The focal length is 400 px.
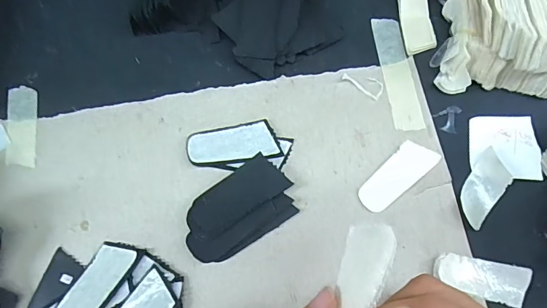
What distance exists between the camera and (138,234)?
1.016ft

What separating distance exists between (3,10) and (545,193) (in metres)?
0.477

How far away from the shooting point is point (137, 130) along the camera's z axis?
334mm

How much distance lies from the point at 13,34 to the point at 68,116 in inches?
3.86

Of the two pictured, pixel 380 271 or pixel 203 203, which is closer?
pixel 380 271

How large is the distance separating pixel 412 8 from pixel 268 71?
142 millimetres

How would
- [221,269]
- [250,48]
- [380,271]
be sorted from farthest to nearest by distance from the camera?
[250,48], [221,269], [380,271]

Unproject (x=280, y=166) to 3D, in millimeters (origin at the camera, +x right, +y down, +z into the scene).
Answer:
(6, 10, 320)

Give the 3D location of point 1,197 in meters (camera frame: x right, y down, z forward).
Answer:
(-0.210, 0.034, 0.318)

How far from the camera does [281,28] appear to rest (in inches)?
13.28

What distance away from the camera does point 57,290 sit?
0.961ft

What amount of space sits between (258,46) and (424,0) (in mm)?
156

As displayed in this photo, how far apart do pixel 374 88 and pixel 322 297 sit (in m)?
0.198

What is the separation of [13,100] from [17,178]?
71mm

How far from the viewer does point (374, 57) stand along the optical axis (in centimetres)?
34.8

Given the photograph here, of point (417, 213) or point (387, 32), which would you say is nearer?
point (417, 213)

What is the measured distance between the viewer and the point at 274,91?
13.33 inches

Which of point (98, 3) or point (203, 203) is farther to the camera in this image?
point (98, 3)

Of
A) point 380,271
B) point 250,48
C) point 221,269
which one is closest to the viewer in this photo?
point 380,271

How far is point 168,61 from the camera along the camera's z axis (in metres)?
0.353

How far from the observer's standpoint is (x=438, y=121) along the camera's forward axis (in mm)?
328

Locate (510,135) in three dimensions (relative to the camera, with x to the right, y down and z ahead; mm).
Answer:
(190, -15, 319)

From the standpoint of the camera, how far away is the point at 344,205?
1.019ft
